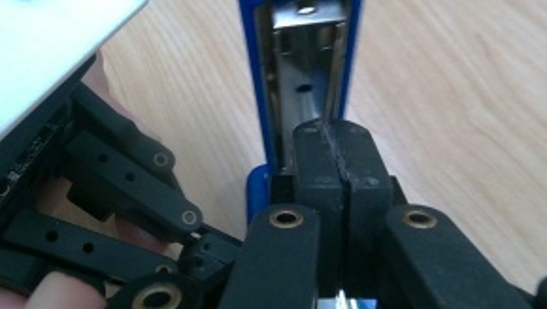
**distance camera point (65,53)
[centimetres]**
7.8 centimetres

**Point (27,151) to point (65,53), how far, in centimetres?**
5.2 centimetres

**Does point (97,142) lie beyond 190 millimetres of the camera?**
no

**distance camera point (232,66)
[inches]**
9.5 inches

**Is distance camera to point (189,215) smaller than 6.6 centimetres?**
no

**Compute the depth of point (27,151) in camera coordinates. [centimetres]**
11.7 centimetres

